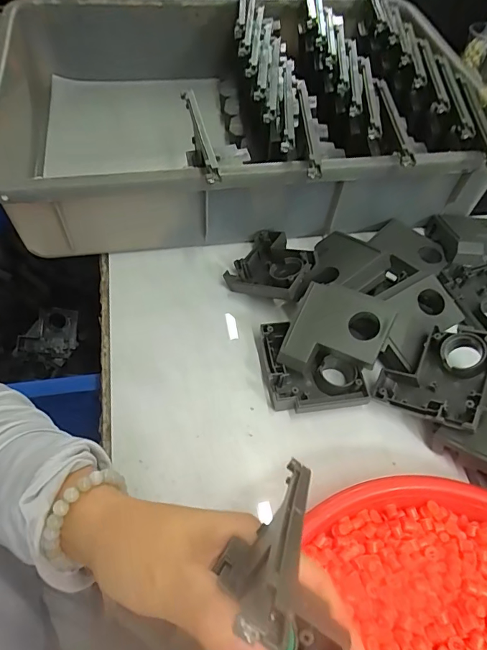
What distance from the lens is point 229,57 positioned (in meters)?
0.61

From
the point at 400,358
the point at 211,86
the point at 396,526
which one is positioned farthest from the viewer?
the point at 211,86

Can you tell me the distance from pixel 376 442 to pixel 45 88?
24.45 inches

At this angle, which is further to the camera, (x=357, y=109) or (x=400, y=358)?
(x=357, y=109)

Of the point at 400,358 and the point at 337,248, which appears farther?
the point at 337,248

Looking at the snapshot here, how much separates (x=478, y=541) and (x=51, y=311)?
25.63 inches

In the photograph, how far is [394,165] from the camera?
0.40 meters

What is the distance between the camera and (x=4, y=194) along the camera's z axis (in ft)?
1.13

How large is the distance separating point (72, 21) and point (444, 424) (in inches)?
25.70

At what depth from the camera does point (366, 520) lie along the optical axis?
0.934ft

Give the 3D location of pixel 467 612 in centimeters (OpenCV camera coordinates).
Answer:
(13.3, 17.0, 24.7)

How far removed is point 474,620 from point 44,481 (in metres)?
0.26

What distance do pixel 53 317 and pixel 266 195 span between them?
46.3 centimetres

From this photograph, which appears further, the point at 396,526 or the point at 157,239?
the point at 157,239

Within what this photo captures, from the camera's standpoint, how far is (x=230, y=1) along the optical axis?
0.56 metres

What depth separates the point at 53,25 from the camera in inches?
22.71

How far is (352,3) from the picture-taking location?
598 millimetres

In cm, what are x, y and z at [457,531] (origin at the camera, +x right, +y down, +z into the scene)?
(14.4, 14.0, 28.5)

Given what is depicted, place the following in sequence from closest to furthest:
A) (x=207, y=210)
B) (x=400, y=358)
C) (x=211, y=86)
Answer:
(x=400, y=358), (x=207, y=210), (x=211, y=86)

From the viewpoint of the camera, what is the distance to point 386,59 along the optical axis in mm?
542

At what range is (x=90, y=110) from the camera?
1.943 ft

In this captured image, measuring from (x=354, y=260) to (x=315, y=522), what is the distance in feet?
0.76

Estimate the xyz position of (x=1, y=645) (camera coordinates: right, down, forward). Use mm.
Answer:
(-132, 176, 223)
